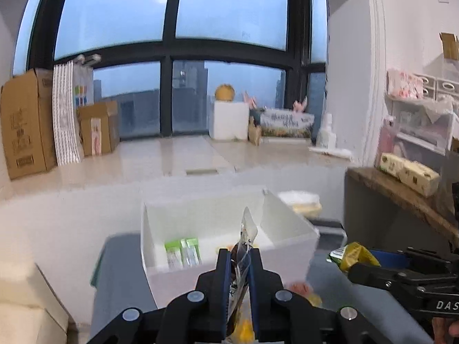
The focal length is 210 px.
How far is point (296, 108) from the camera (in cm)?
96.1
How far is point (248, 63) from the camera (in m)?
0.976
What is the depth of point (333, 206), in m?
0.818
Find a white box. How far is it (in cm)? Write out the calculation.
Position in the image: (230, 117)
Endpoints: (210, 119), (248, 122)
Apparent size = sqrt((248 - 210)^2 + (122 - 119)^2) = 38 px
Real size: about 17.0 cm
Depth = focal length * real size / apparent size = 210 * 17.0 / 38 = 93.9 cm
